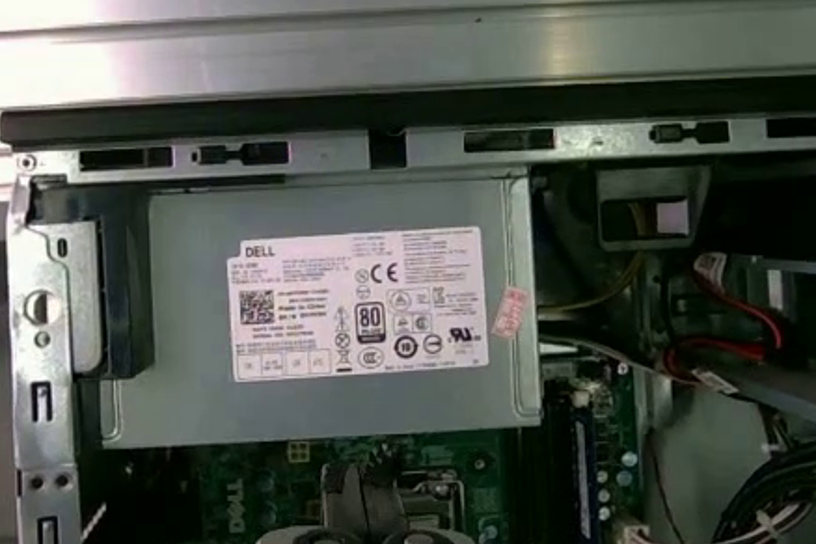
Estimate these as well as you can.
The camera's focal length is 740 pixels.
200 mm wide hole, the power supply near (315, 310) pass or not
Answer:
yep
